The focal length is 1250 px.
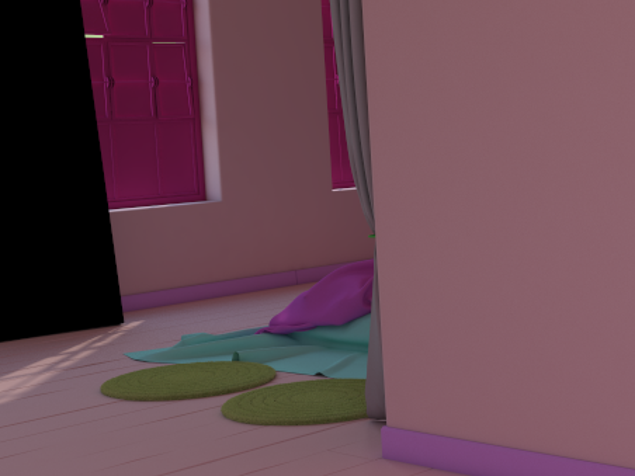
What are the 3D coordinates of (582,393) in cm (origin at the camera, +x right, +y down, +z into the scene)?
(78, 46, 364)

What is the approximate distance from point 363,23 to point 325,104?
5840 mm

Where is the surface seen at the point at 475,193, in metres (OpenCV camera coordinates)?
(0.50, -0.14, 3.89)

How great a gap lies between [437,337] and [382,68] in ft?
3.00

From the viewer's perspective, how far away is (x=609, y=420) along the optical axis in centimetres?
358

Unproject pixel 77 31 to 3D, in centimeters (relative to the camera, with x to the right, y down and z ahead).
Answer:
(-155, -135, 832)

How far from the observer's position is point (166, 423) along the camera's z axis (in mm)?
5169

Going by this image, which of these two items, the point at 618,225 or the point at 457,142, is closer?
the point at 618,225

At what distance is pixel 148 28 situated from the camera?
362 inches

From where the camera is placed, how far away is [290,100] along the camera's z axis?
9806 mm

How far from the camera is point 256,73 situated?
9.59m

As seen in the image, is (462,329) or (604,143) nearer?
(604,143)

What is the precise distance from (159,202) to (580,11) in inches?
240

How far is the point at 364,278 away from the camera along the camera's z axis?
6648 mm

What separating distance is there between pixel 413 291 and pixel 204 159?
5.56m

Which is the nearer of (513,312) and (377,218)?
(513,312)

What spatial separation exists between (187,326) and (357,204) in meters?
2.73

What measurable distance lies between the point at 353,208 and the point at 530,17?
662cm

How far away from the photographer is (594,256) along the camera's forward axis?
11.7ft

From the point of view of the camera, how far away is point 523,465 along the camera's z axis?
12.6ft

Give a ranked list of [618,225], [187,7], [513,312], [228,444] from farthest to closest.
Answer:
[187,7], [228,444], [513,312], [618,225]

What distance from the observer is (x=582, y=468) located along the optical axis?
12.0 ft

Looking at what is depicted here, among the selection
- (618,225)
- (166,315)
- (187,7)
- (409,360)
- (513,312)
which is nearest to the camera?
(618,225)
